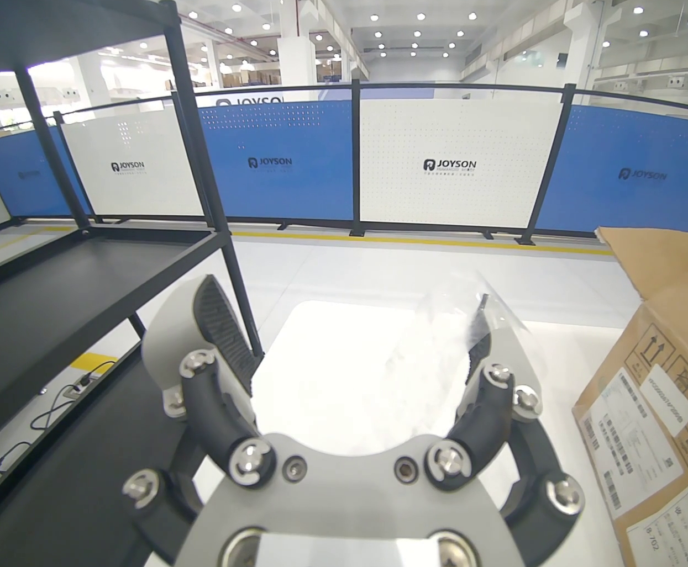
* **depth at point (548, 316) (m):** 1.40
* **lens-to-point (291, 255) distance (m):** 2.11
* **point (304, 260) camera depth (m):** 2.04
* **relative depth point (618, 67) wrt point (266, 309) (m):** 1.08
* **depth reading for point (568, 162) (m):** 1.89
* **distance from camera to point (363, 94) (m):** 1.93
